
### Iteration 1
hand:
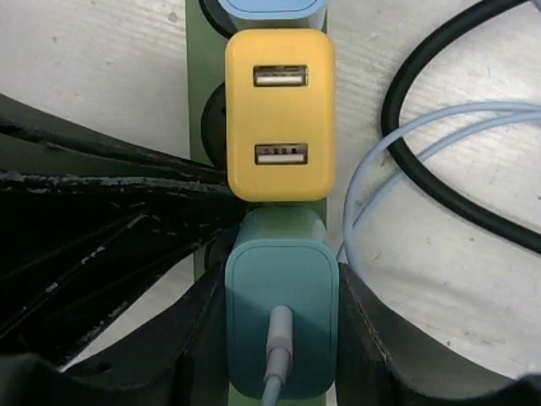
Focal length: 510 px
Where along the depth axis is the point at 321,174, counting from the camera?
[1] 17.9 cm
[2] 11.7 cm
[2]
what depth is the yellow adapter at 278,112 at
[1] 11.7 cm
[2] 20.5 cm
[1]
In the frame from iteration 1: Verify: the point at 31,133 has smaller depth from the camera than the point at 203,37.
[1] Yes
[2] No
[1]
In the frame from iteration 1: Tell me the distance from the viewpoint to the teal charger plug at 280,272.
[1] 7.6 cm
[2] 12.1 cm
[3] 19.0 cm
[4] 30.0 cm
[2]

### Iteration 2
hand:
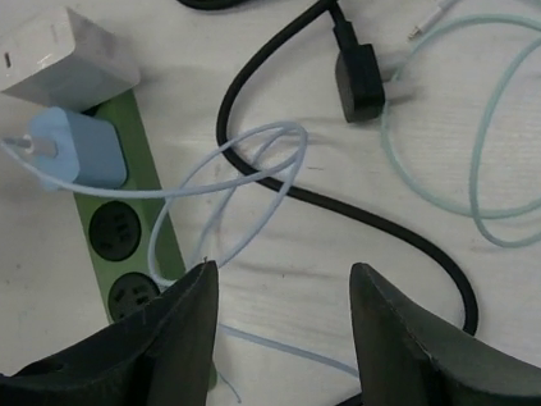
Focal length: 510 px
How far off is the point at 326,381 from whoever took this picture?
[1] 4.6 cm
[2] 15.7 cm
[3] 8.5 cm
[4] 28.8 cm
[4]

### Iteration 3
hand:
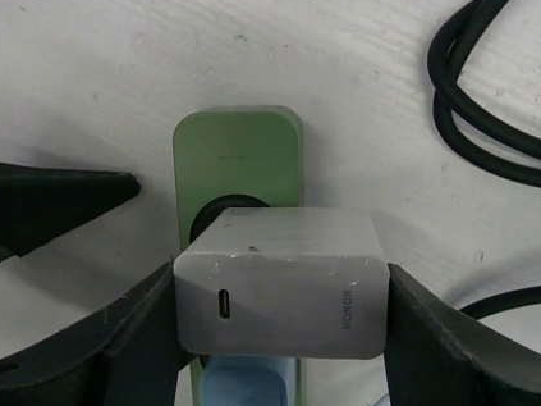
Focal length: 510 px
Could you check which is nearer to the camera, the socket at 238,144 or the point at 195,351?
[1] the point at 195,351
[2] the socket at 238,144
[1]
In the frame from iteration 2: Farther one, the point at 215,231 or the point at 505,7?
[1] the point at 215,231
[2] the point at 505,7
[1]
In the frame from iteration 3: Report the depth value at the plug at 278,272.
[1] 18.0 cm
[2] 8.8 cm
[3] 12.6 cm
[3]

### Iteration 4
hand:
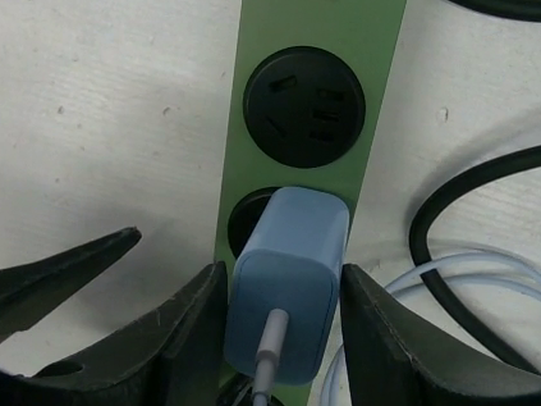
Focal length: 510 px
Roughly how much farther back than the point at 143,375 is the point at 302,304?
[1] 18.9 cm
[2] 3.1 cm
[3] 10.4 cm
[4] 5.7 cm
[4]
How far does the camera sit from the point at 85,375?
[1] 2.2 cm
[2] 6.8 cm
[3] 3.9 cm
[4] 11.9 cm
[2]
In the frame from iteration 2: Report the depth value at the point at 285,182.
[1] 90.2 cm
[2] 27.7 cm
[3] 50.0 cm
[2]
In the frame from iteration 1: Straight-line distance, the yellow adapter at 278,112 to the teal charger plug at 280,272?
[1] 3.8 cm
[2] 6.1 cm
[1]
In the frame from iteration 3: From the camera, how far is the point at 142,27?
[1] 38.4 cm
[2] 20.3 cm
[2]
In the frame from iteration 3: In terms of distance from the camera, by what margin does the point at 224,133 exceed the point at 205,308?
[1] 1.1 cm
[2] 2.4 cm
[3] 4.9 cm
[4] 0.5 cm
[3]
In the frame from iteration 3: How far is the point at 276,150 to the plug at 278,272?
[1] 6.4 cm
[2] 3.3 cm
[1]
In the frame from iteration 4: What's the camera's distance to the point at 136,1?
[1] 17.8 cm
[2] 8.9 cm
[1]
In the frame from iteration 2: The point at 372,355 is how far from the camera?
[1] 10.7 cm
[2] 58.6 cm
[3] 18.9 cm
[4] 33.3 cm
[1]
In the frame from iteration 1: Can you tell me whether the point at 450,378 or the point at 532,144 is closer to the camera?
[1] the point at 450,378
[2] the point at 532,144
[1]
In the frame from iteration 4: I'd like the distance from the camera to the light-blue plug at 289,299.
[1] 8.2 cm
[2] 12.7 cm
[2]
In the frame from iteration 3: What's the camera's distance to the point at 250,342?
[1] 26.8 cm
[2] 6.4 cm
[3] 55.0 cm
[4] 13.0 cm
[4]
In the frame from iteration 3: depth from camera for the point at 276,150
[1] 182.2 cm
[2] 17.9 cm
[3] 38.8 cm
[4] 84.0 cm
[2]
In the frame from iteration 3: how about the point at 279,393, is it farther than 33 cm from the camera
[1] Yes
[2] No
[2]
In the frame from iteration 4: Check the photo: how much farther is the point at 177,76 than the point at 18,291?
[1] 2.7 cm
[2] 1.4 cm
[1]
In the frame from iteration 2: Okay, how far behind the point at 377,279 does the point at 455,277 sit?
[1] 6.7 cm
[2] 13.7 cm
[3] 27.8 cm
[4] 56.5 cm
[2]
